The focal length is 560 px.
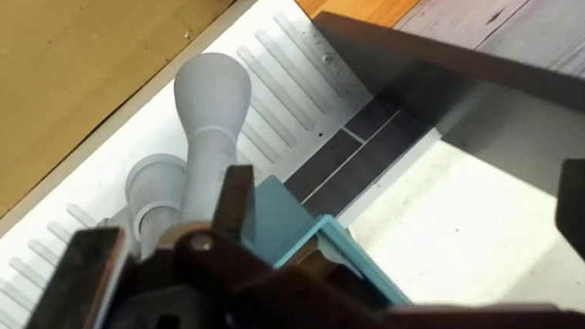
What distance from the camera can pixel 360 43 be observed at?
0.317 metres

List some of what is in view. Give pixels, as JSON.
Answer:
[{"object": "spout", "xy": [214, 96]}]

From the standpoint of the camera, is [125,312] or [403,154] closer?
[125,312]

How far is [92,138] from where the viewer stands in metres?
0.472

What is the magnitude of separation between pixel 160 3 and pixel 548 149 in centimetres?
35.2

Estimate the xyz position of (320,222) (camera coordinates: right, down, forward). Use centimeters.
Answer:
(1.3, 2.6, 25.9)

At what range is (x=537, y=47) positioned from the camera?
0.868ft

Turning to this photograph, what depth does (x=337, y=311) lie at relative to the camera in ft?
0.291

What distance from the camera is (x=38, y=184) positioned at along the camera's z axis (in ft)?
1.575

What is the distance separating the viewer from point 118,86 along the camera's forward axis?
1.562ft

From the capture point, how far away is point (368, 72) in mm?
370

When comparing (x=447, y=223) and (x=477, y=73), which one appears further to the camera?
(x=447, y=223)

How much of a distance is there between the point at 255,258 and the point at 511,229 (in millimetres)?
362

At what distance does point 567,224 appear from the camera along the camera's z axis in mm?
155

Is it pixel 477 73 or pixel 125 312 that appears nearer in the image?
pixel 125 312

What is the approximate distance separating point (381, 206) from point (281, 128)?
92 mm

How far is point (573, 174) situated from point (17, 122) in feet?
1.435

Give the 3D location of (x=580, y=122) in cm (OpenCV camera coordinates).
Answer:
(8.7, -1.3, 16.5)
